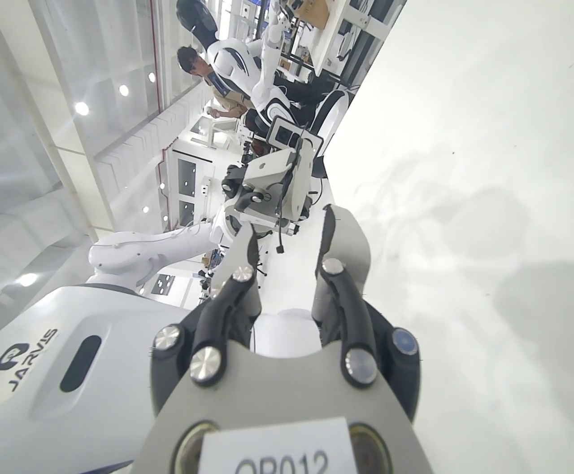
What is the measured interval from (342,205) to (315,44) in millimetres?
1651

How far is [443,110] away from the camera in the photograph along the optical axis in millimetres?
236

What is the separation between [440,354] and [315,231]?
6.943 ft

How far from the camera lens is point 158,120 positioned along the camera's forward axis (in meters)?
4.386

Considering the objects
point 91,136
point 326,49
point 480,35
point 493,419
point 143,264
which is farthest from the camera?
point 91,136

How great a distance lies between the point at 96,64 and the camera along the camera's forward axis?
3154 mm

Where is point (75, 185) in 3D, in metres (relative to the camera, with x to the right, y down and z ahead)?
(-3.696, -0.692, 3.367)

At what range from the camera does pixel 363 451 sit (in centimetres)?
4.3

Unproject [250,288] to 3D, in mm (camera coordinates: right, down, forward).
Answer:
(-17, 26, 84)

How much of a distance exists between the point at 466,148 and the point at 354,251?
0.198 meters

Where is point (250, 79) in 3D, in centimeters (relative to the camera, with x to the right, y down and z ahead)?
(-28.3, -100.2, 137.8)

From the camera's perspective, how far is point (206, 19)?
1299 mm

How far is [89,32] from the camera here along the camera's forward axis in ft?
9.569

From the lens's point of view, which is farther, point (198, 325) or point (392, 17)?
point (392, 17)

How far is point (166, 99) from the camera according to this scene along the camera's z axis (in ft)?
15.175

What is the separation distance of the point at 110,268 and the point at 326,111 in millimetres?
1798

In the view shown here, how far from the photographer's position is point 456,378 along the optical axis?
0.164 metres

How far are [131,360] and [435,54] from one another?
2.070ft

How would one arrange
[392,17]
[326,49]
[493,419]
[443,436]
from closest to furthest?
[493,419]
[443,436]
[326,49]
[392,17]

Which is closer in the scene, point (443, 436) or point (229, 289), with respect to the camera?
point (229, 289)

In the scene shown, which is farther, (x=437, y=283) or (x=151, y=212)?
(x=151, y=212)

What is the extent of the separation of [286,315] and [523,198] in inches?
17.78

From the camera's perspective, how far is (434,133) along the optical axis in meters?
0.241
